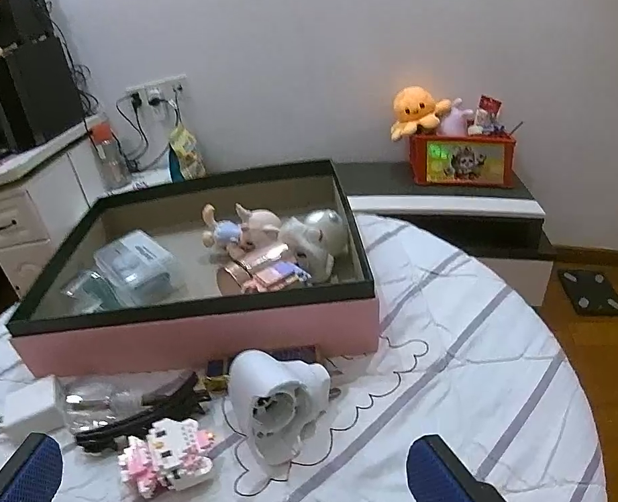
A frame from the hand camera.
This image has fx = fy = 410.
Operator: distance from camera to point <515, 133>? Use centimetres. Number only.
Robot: 131.0
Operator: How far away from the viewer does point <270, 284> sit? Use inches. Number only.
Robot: 10.5
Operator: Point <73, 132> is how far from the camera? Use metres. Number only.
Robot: 1.218
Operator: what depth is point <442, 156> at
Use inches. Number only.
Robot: 46.4
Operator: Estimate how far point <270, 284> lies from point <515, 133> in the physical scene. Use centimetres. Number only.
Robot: 137.4
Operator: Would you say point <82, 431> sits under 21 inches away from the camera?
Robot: Yes.
